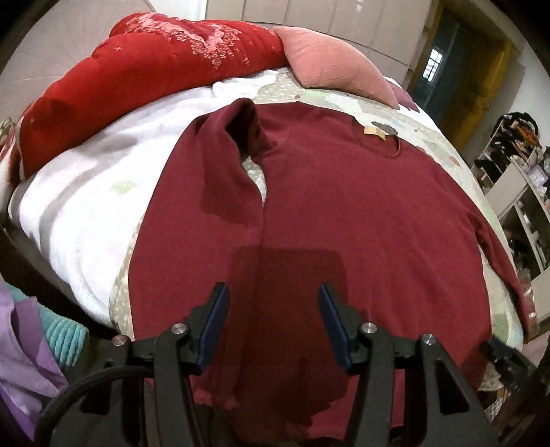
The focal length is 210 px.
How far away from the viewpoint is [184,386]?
0.157ft

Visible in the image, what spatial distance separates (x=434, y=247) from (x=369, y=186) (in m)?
0.117

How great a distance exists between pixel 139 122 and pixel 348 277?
0.397m

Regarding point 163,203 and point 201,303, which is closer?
point 201,303

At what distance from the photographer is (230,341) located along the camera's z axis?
127 mm

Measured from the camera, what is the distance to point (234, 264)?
6.03 inches

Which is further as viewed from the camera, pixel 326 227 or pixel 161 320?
pixel 326 227

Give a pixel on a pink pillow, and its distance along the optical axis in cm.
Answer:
(337, 58), 45.0 cm

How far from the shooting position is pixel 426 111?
6.896 feet

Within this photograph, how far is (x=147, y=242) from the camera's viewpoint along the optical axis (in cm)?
15.0

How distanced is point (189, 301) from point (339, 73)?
652mm

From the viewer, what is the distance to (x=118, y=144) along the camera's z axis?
0.242 metres

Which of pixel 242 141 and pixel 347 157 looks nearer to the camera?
pixel 242 141

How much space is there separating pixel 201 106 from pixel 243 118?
202mm

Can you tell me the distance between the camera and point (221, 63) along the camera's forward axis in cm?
37.3

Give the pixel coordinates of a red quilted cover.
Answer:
[138, 76]

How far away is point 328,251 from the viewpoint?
0.592 feet

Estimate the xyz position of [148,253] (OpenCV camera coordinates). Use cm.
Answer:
(-9.9, 1.7, 14.5)

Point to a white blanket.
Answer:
(86,206)

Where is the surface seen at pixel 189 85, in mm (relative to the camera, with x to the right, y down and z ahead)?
(-181, -313, 348)
